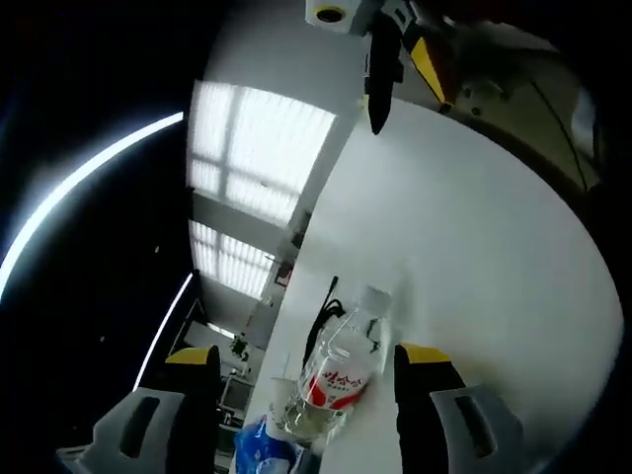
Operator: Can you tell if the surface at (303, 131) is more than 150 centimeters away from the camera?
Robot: yes
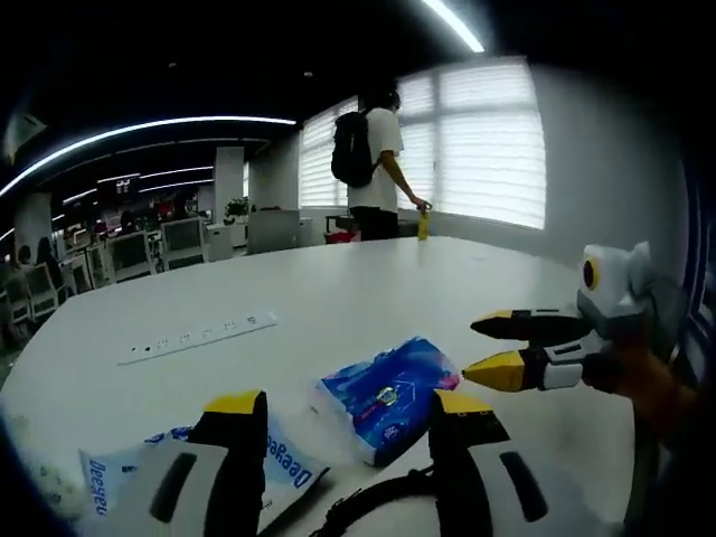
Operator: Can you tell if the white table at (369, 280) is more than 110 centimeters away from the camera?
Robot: no
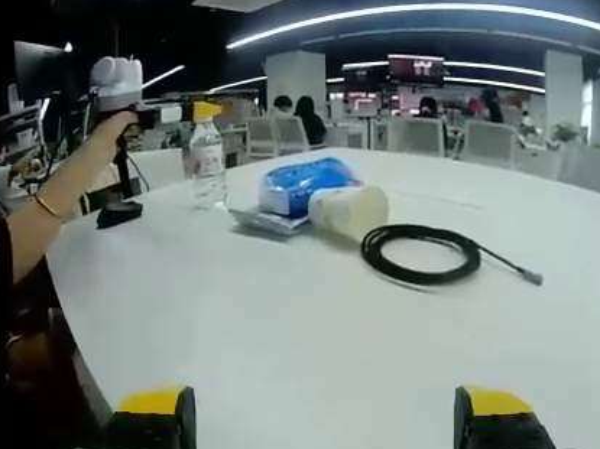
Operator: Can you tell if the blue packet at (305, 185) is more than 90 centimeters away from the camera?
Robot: no
